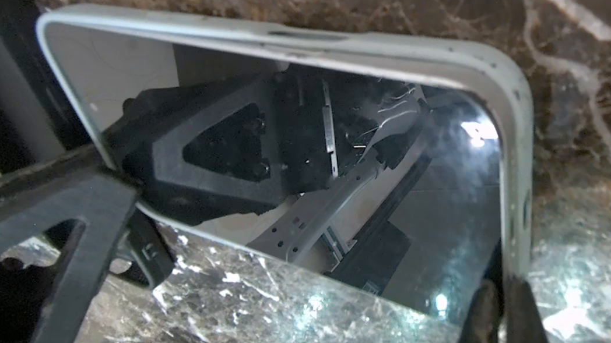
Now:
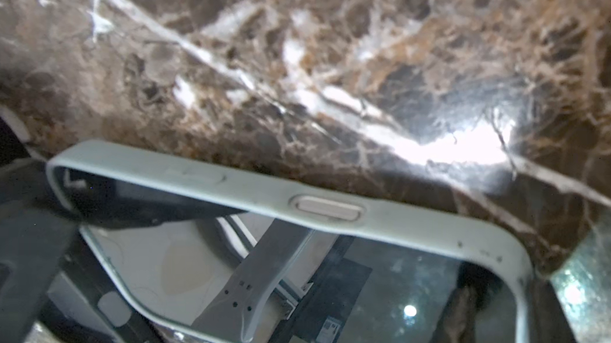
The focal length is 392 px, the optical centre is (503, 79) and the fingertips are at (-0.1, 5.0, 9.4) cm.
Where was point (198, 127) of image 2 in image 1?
out of view
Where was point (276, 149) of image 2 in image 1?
out of view
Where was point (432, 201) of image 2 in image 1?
[497, 7]
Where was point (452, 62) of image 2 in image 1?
out of view
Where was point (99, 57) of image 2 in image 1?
out of view
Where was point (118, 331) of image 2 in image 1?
[121, 231]
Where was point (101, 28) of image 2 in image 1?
out of view
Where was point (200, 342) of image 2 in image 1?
[205, 245]
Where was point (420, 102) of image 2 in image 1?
out of view
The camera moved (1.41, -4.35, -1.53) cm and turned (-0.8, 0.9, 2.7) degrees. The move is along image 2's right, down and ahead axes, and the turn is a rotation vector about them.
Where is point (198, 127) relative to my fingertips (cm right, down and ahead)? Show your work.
Match in image 1: out of view, so can't triangulate
Estimated depth ≈ 10.9 cm
Right of the camera = (x - centre x) · depth / focal length = (198 - 503) · 10.9 / 392 = -8.5 cm
Down from the camera = (y - centre y) · depth / focal length = (127 - 79) · 10.9 / 392 = 1.3 cm
Offset = (right, down, depth) - fingertips = (-8.5, 1.3, 10.9) - (-0.1, 5.0, 9.4) = (-8.4, -3.7, 1.5) cm
Between the fingers? no
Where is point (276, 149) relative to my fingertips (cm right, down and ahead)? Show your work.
Match in image 1: out of view, so can't triangulate
Estimated depth ≈ 10.4 cm
Right of the camera ≈ -6.1 cm
Down from the camera ≈ 1.7 cm
Offset = (right, down, depth) - fingertips = (-6.1, 1.7, 10.4) - (-0.1, 5.0, 9.4) = (-6.0, -3.3, 1.0) cm
Between the fingers? no
